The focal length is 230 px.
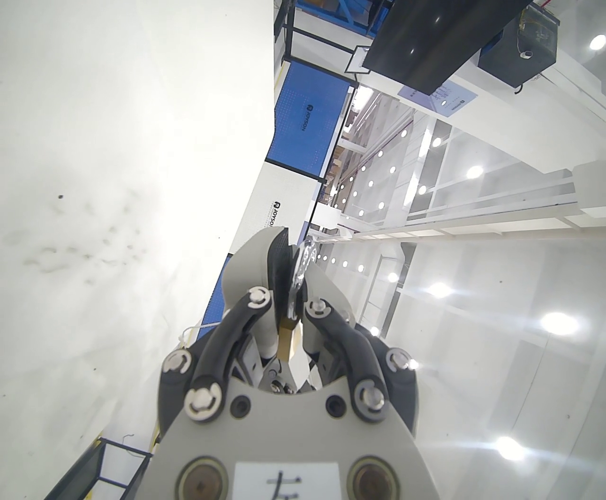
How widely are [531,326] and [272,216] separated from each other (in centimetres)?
405.3

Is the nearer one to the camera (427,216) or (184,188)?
(184,188)

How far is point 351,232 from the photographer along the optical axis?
239.07 inches

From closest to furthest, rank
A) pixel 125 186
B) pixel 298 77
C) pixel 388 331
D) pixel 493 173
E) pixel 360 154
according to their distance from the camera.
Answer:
pixel 125 186 < pixel 298 77 < pixel 493 173 < pixel 388 331 < pixel 360 154

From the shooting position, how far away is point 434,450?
11.667ft

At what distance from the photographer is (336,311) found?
0.091m

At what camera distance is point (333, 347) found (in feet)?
0.264

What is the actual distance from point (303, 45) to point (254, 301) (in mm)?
3919

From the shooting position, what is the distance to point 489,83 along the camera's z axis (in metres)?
2.357

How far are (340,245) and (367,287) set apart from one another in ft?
5.642

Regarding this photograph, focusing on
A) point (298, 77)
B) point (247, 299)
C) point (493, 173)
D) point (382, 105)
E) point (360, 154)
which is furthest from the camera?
point (360, 154)

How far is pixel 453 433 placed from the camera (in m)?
3.414

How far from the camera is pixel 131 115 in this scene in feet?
0.435

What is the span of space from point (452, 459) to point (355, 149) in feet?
22.193

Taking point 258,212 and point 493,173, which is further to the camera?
point 493,173

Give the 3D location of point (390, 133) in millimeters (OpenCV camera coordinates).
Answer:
(2296, -2795, 5322)

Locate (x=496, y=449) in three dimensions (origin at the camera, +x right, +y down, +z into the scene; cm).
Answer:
(296.2, 292.0, 294.0)

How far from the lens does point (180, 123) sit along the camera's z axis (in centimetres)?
18.6

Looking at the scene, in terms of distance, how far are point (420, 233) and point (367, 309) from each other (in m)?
2.144

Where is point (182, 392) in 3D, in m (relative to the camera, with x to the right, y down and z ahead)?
(-0.034, 0.043, 0.066)

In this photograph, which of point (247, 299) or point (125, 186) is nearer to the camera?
point (247, 299)

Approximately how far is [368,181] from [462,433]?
18.483 feet

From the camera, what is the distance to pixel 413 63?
2059 mm
